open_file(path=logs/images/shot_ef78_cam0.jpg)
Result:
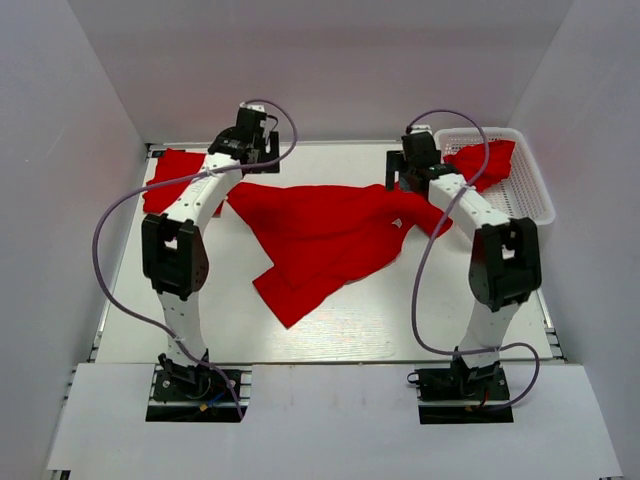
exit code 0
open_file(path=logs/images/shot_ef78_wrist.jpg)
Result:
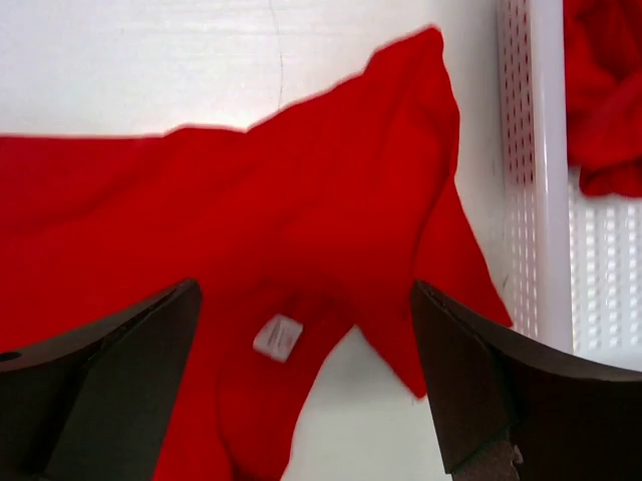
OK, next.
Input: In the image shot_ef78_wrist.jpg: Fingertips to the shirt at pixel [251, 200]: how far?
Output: About 0.121 m straight-line.
